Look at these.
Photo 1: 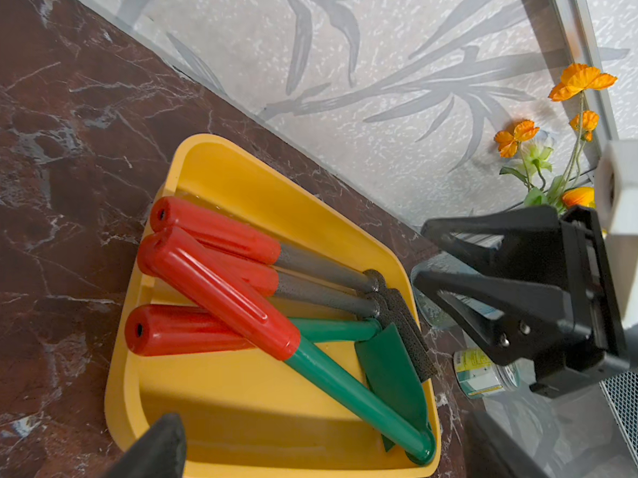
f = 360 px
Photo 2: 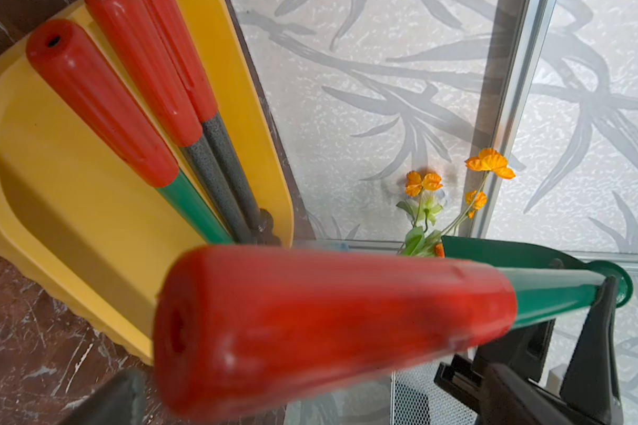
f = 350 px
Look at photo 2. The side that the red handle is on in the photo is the left.
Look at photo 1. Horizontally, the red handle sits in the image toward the left.
